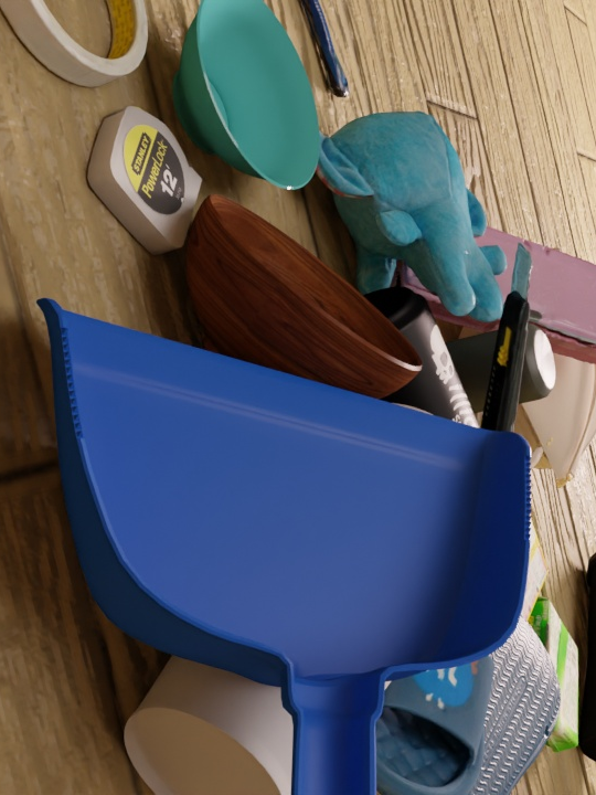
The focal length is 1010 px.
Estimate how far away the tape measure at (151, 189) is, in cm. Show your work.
Edge pixels: (99, 126), (188, 230)
Actual span ≈ 7.2 cm
Span in the image = √((188 − 99)² + (230 − 126)²) = 137 px
Depth = focal length × actual span ÷ span in the image = 1010 × 7.2 ÷ 137 = 53.1 cm
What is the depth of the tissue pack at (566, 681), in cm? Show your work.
Edge pixels: (546, 596), (567, 749)
Actual span ≈ 13.7 cm
Span in the image = √((567 − 546)² + (749 − 596)²) = 154 px
Depth = focal length × actual span ÷ span in the image = 1010 × 13.7 ÷ 154 = 89.9 cm
